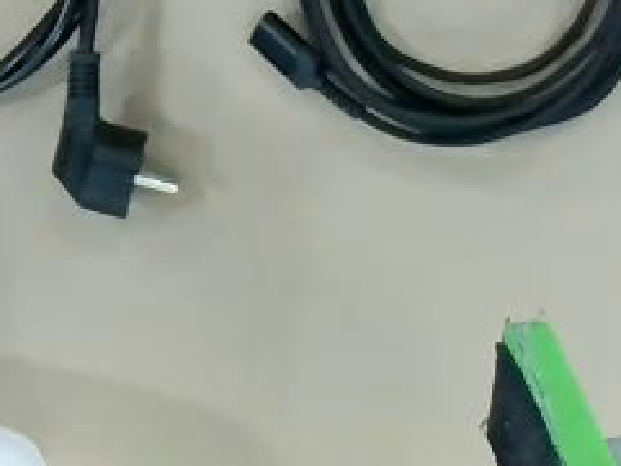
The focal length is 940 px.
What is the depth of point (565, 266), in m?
0.349
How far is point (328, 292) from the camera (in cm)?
37.5
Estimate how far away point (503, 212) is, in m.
0.356
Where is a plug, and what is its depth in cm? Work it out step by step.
Position in the image: (101, 171)
Endpoints: (52, 167), (118, 126)
Size in the image = √((118 - 52)² + (167 - 126)²) = 78 px
Physical size ≈ 3.2 cm
Depth = focal length × physical size / size in the image = 940 × 3.2 / 78 = 38.6 cm
